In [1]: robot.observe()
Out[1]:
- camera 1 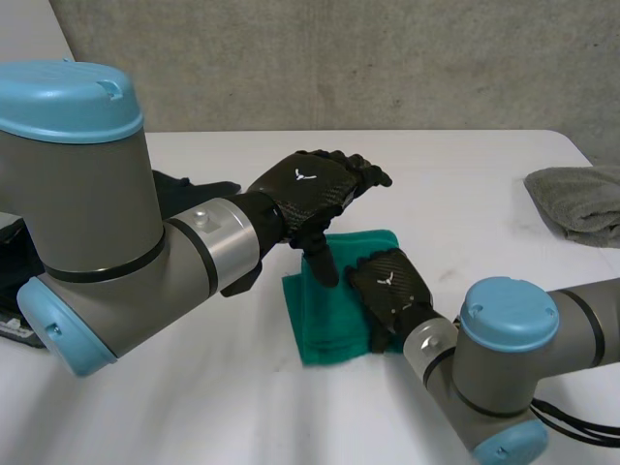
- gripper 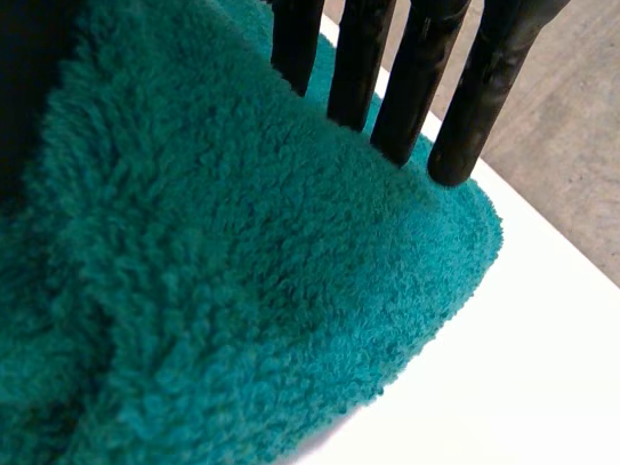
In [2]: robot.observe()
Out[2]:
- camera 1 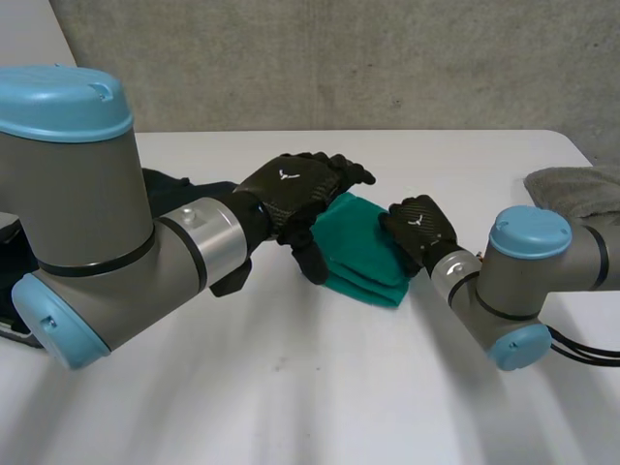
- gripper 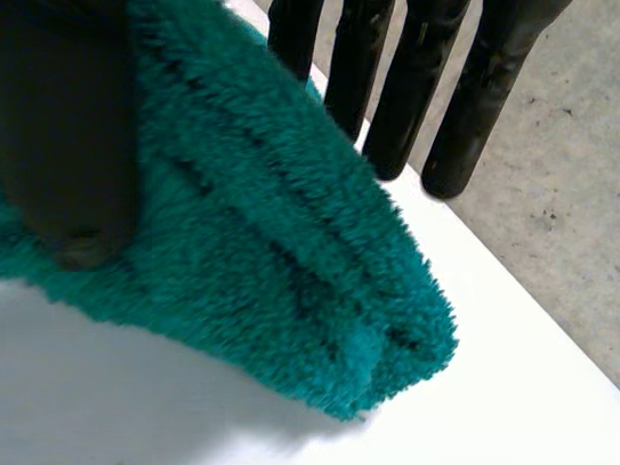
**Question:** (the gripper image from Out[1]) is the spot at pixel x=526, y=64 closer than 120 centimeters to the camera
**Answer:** yes

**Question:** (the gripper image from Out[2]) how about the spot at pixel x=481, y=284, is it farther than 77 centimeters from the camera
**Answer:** no

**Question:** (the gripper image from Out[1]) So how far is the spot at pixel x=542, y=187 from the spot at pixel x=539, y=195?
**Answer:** 1.1 centimeters

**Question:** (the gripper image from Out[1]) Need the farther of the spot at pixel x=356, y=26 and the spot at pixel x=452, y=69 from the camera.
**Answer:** the spot at pixel x=452, y=69

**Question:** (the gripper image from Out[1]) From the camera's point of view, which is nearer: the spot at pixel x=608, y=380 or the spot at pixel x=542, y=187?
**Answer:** the spot at pixel x=608, y=380

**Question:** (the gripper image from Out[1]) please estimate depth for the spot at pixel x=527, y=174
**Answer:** 61.8 centimeters

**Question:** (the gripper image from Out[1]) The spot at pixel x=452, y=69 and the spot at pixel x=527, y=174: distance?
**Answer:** 19.0 centimeters

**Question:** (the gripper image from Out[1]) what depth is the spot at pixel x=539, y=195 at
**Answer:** 61.2 centimeters

